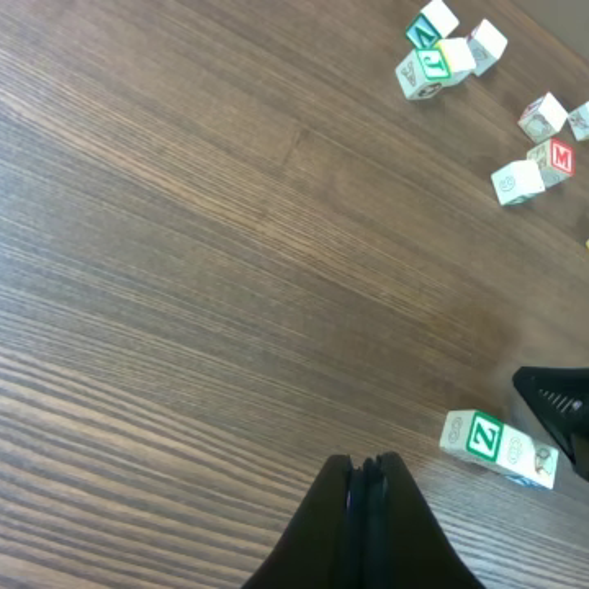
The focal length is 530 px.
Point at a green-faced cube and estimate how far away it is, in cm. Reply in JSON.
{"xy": [422, 72], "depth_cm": 42.8}
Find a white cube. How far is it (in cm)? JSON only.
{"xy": [542, 120], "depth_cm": 49.5}
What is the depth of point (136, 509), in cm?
28.6
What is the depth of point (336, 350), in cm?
36.5
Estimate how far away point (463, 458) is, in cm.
39.3
